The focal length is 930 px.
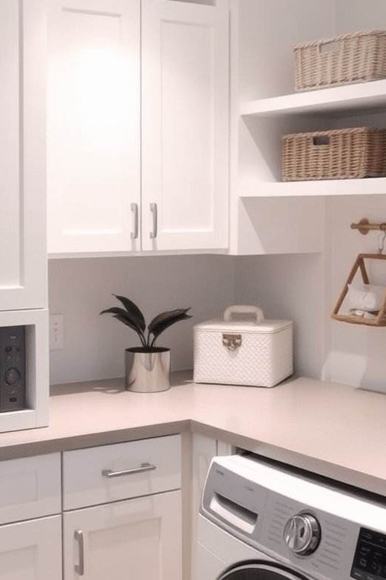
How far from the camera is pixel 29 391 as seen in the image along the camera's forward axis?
243 cm

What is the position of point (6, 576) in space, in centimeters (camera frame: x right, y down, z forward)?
(-45, 70, 226)

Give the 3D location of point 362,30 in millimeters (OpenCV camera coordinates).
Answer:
(538, -825, 2935)

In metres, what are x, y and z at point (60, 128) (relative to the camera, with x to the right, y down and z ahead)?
(-0.37, -0.45, 2.57)

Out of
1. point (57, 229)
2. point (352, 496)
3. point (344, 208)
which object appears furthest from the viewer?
point (344, 208)

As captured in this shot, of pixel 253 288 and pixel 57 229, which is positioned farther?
pixel 253 288

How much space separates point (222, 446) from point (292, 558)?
1.83ft

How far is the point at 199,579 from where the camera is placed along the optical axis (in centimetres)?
217

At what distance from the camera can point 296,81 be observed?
108 inches

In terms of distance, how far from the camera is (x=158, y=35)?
2.71 m

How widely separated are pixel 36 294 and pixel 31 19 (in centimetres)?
70

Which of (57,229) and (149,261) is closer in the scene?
(57,229)

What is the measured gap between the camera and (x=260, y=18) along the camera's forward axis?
287 cm

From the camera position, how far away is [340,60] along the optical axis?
2577mm

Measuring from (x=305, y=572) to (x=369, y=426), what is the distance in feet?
2.15

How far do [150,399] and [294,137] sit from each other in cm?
90

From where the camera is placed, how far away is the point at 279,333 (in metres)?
2.98

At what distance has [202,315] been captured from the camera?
334 cm

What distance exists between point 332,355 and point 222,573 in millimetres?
1144

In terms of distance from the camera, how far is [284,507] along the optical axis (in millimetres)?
1966

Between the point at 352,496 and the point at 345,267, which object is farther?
the point at 345,267

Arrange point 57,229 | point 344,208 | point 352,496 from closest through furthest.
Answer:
point 352,496 < point 57,229 < point 344,208

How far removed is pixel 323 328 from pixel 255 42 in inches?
37.5
